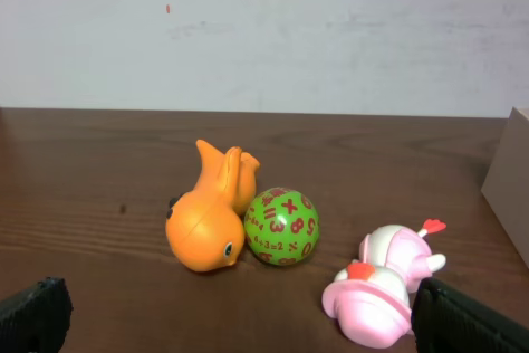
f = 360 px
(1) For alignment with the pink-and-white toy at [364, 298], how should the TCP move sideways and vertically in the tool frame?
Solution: Right by 8.8 centimeters; down by 11.4 centimeters
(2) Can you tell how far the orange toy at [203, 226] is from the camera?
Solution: Approx. 29.5 centimeters
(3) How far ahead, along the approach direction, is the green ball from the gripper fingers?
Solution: Approx. 17.8 centimeters
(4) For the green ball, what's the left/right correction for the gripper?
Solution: Right by 3.7 centimeters
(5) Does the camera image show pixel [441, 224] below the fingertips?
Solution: No
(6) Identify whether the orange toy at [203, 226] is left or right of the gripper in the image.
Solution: Left
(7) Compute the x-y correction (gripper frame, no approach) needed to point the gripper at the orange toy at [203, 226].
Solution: Left by 2.5 centimeters; down by 9.9 centimeters
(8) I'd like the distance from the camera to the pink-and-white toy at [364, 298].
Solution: Approx. 24.5 centimeters
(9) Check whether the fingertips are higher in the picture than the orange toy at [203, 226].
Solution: No
